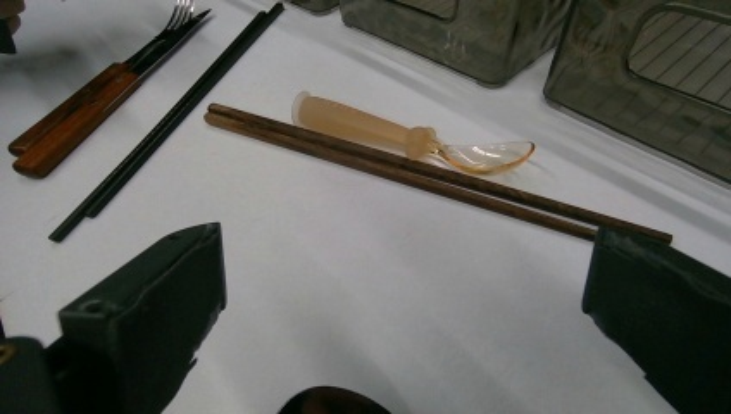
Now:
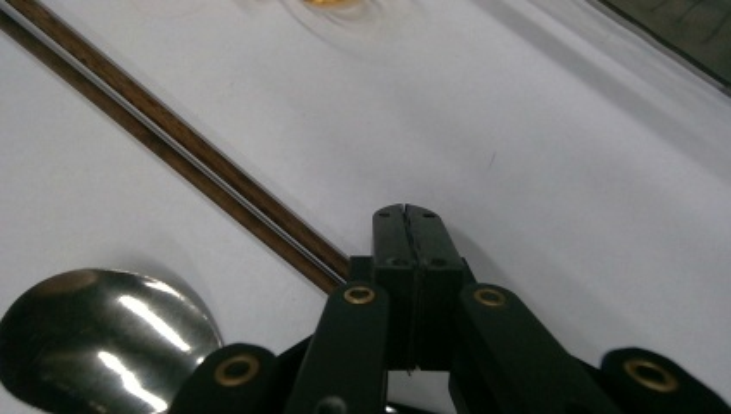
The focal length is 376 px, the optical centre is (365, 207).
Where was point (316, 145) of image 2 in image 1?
[489, 284]
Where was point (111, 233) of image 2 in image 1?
[322, 355]
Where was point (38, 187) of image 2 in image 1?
[261, 312]
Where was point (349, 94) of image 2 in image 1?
[508, 243]
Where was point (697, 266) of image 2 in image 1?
out of view
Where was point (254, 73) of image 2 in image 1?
[426, 225]
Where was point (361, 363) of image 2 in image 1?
on the gripper
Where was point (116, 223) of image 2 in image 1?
[326, 346]
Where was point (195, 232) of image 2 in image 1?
[395, 357]
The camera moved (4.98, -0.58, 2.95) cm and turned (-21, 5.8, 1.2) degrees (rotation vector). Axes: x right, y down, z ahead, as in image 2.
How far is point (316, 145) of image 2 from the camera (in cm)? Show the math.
In image 1: (489, 284)
Lens distortion: small
With the camera's turn undone = (489, 284) rotated by (21, -5.8, -1.2) degrees = (447, 142)
Parallax in x = 447 − 316 = 131 px
Pixels from centre = 447 − 365 = 82 px
Depth = (focal length × move right − pixels from centre × move ahead) ÷ parallax = (376 × 4.98 − 82 × 2.95) ÷ 131 = (1872.48 − 241.9) ÷ 131 = 1630.58 ÷ 131 = 12.4 cm
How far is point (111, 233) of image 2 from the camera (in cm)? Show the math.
In image 1: (322, 355)
Lens distortion: small
With the camera's turn undone = (322, 355) rotated by (21, -5.8, -1.2) degrees = (288, 212)
Parallax in x = 288 − 111 = 177 px
Pixels from centre = 288 − 365 = -77 px
Depth = (focal length × move right − pixels from centre × move ahead) ÷ parallax = (376 × 4.98 − (-77) × 2.95) ÷ 177 = (1872.48 − (-227.15)) ÷ 177 = 2099.63 ÷ 177 = 11.9 cm
